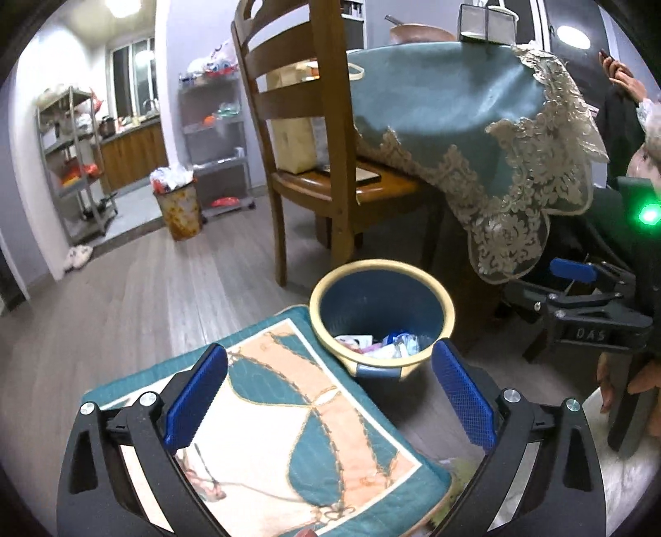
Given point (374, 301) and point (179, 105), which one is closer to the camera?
point (374, 301)

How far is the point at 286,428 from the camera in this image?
11.72 inches

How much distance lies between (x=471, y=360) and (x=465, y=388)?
660 mm

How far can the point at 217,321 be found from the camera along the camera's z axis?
75.5 cm

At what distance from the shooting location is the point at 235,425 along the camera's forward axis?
29.7cm

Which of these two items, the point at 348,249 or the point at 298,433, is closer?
the point at 298,433

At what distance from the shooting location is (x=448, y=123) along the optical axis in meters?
0.36

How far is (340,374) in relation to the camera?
0.36 metres

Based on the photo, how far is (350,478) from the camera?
0.781 ft

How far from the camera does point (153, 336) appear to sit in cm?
69.0

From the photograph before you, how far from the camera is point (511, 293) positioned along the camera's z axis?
158mm

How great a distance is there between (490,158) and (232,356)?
21.72 inches

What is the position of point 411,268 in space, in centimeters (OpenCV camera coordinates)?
(16.8, -0.9, 51.5)

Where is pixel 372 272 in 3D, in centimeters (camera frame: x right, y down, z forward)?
(8.8, -0.2, 54.0)

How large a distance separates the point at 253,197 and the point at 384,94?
3.719 ft

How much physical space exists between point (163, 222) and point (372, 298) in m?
1.53

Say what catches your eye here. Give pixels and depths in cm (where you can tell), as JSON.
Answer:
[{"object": "teal lace-edged cloth", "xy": [475, 124]}, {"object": "wooden chair", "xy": [318, 136], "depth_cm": 53.1}]

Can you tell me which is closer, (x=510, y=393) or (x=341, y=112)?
(x=510, y=393)
